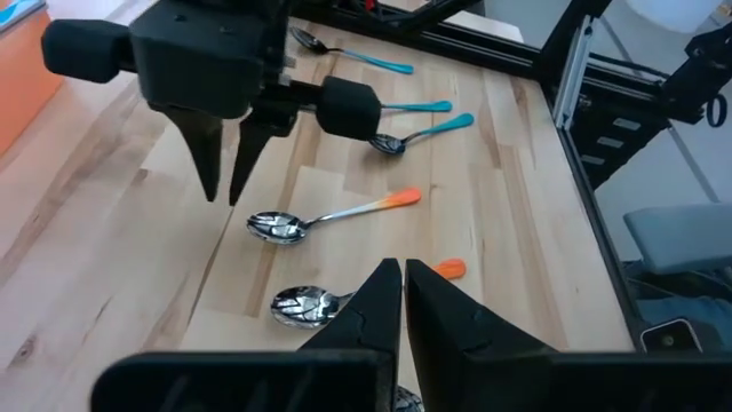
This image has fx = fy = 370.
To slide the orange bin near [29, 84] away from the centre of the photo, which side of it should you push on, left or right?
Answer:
Right
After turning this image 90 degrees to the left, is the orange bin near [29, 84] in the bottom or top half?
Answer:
Bottom
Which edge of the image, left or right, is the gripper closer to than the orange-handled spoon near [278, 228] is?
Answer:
Right
